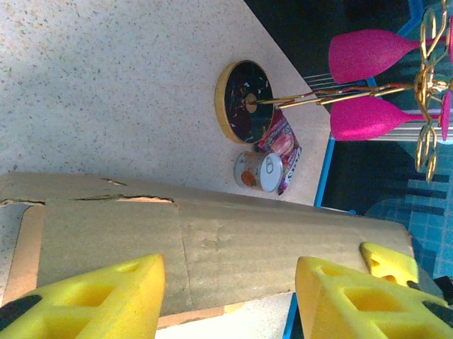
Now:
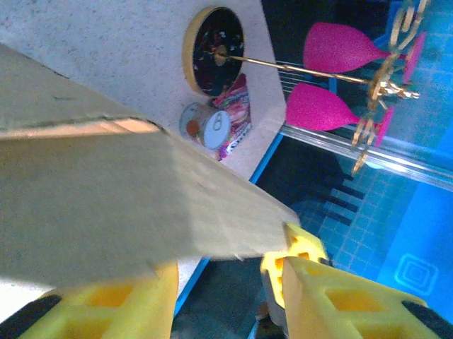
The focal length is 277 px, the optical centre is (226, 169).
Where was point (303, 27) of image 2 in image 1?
[320, 42]
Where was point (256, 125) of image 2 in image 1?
[305, 145]
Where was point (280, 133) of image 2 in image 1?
[331, 139]
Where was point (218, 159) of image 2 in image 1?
[279, 194]
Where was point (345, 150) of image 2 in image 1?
[408, 135]
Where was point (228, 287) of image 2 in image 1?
hidden
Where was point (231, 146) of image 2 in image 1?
[288, 177]
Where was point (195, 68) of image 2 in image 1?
[232, 125]
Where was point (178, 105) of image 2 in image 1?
[228, 162]
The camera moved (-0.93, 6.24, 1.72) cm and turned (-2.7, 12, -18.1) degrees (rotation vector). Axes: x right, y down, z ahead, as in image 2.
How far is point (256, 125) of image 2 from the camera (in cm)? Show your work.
In image 1: (305, 145)
Lens distortion: small
Corrected for the turn = (305, 145) rotated by (2.7, -12, 18.1) degrees = (251, 149)
Disparity in y = 149 - 125 = 24 px
Pixels from centre = 149 - 169 = -20 px
Depth = (focal length × move down - pixels from centre × move ahead) / disparity = (277 × 6.24 - (-20) × 1.72) / 24 = (1728.48 - (-34.4)) / 24 = 1762.88 / 24 = 73.5 cm
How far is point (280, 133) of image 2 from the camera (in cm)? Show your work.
In image 1: (331, 139)
Lens distortion: small
Corrected for the turn = (331, 139) rotated by (2.7, -12, 18.1) degrees = (276, 152)
Disparity in y = 152 - 133 = 19 px
Pixels from centre = 152 - 169 = -17 px
Depth = (focal length × move down - pixels from centre × move ahead) / disparity = (277 × 6.24 - (-17) × 1.72) / 19 = (1728.48 - (-29.24)) / 19 = 1757.72 / 19 = 92.5 cm
